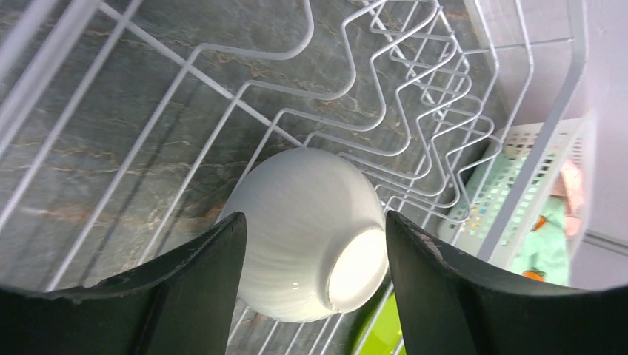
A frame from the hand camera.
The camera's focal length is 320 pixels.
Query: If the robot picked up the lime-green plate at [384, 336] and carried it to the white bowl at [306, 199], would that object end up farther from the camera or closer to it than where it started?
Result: closer
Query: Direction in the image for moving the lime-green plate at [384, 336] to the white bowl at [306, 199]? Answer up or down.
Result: up
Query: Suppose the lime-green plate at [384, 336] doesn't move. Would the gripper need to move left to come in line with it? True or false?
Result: false
